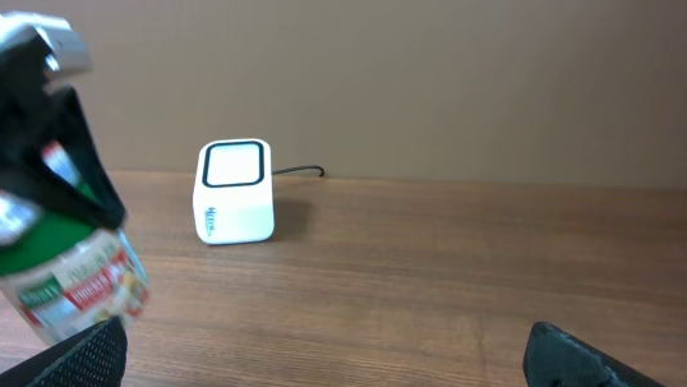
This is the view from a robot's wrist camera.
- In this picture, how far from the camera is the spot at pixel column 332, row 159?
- 633 mm.
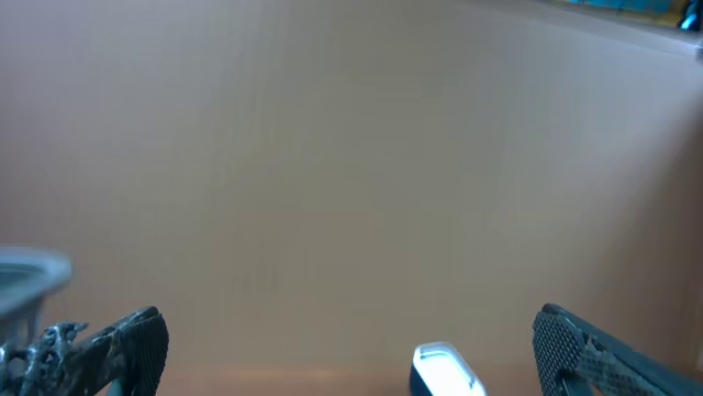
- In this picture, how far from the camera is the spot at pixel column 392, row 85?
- 650 mm.
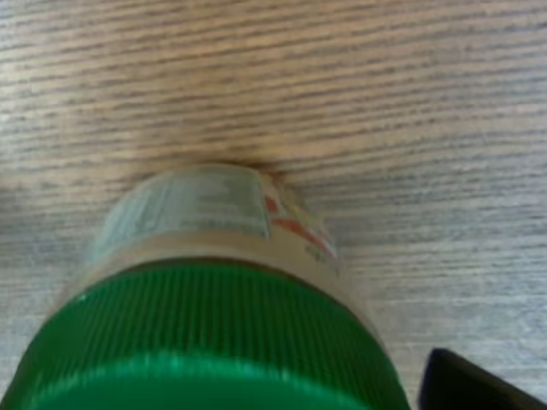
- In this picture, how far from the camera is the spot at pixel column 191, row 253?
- 80 mm.
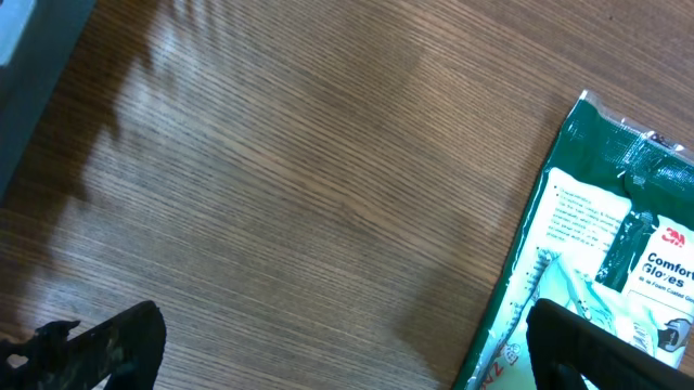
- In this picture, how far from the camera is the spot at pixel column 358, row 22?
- 186 mm.
